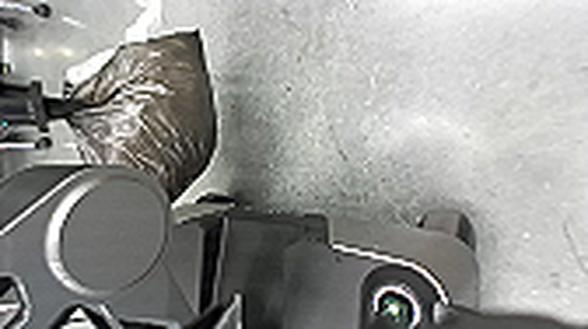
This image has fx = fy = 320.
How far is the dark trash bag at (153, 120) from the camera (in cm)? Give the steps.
Physical size ≈ 24.3 cm
Edge pixels: (78, 137), (211, 108)
Size in the image = √((211 − 78)² + (137 − 108)²) = 136 px
Depth = focal length × physical size / size in the image = 320 × 24.3 / 136 = 57.2 cm
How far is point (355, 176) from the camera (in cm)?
69.7
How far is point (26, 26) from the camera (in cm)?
181.8
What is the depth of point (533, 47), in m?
0.515
